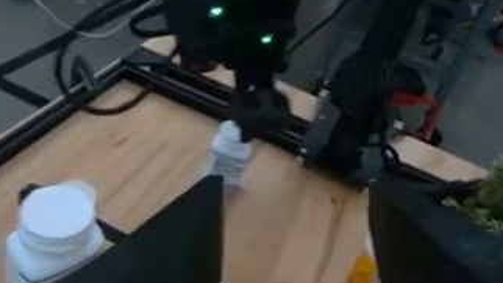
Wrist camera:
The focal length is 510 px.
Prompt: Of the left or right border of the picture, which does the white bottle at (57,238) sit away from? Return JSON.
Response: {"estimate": "right"}

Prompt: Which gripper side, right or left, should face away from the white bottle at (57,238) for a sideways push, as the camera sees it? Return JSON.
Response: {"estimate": "right"}

